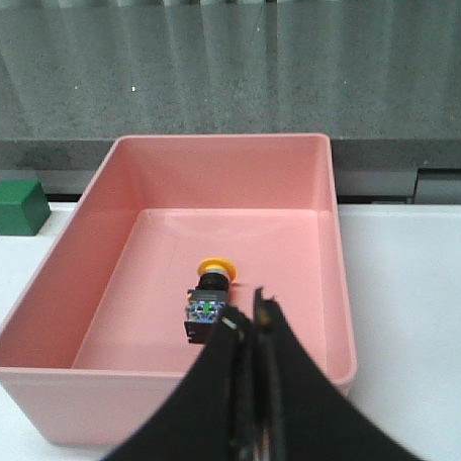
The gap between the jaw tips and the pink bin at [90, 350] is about 37.0 centimeters.
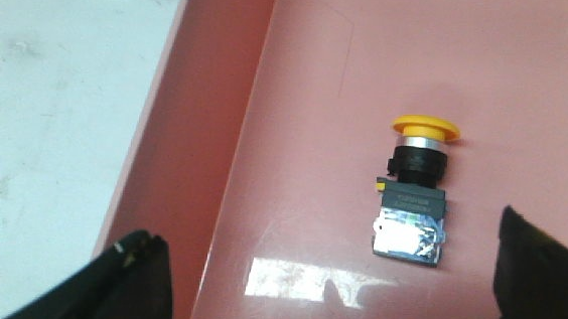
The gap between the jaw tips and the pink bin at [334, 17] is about 24.3 centimeters.
